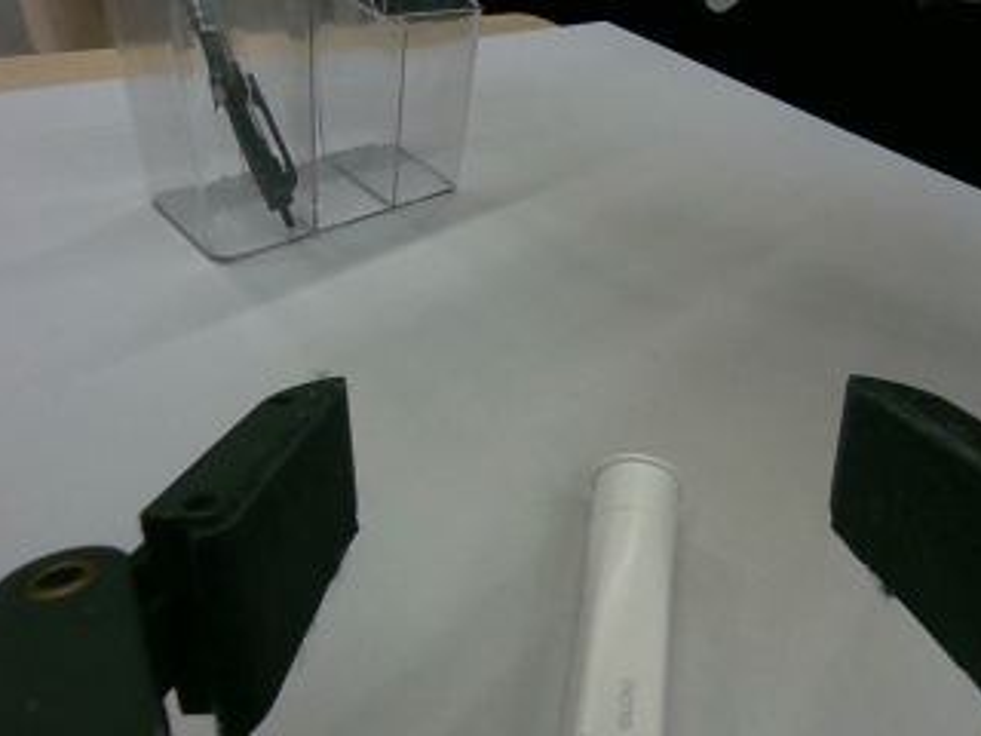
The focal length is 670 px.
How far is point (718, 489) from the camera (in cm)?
21.8
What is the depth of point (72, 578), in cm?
6.1
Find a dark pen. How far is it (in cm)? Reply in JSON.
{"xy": [249, 130], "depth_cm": 22.9}
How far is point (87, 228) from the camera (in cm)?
25.4
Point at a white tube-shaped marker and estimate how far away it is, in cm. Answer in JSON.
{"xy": [626, 605], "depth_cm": 15.6}
